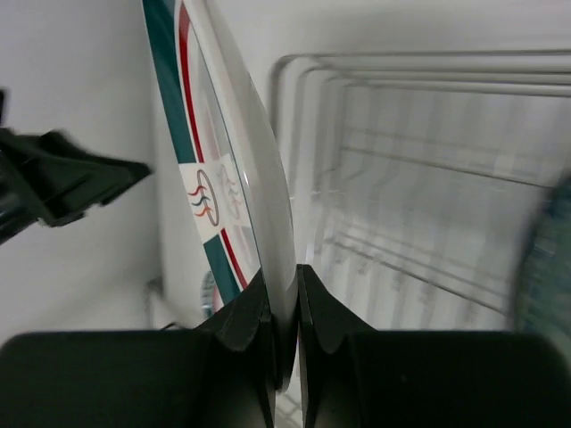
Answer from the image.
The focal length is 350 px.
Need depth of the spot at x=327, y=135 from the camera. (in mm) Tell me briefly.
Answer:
About 408 millimetres.
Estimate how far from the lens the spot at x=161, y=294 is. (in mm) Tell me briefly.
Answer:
856 millimetres from the camera.
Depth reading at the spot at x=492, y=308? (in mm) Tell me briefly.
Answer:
The spot at x=492, y=308 sits about 319 millimetres away.
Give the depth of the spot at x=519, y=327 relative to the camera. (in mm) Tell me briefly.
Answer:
I'd estimate 302 millimetres.
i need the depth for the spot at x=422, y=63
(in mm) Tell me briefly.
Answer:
Depth: 317 millimetres.
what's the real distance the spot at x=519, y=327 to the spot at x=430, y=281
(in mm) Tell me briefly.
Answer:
Approximately 85 millimetres.
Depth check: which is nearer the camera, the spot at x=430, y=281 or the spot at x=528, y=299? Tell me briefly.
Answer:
The spot at x=528, y=299, by the look of it.
